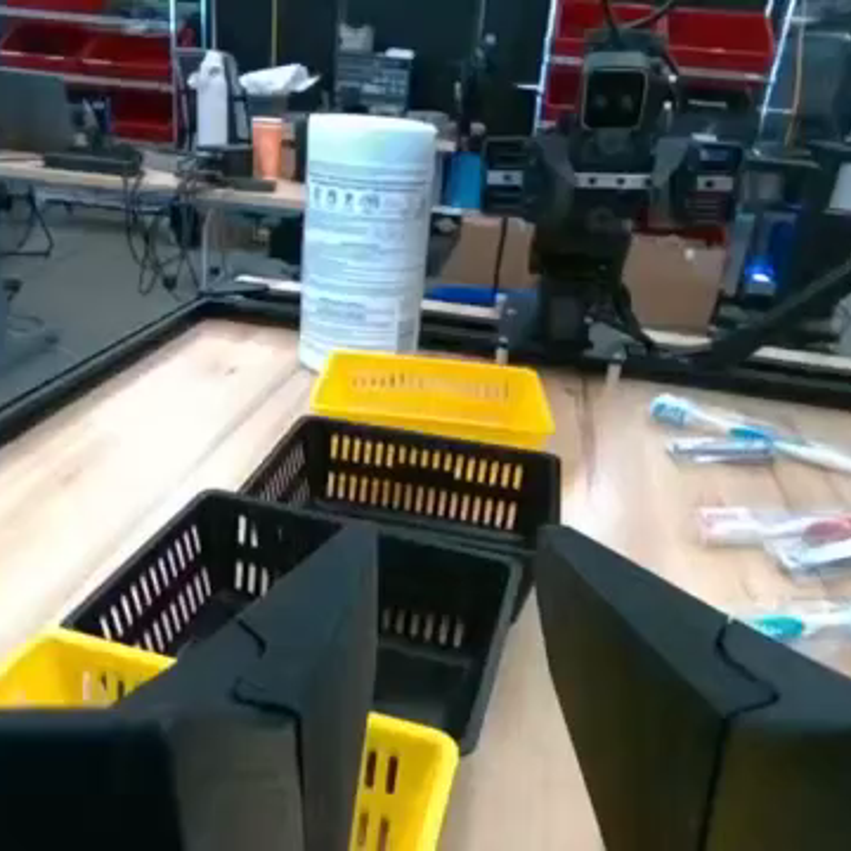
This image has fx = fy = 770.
* **the yellow basket at (72, 670) vert. offset from the gripper's centerline, wrist cam:** 114 mm down
* **jaw tips to the yellow basket at (72, 670) forward along the approach axis:** 125 mm
* **the yellow basket at (72, 670) lateral offset from the jaws:** 122 mm to the left
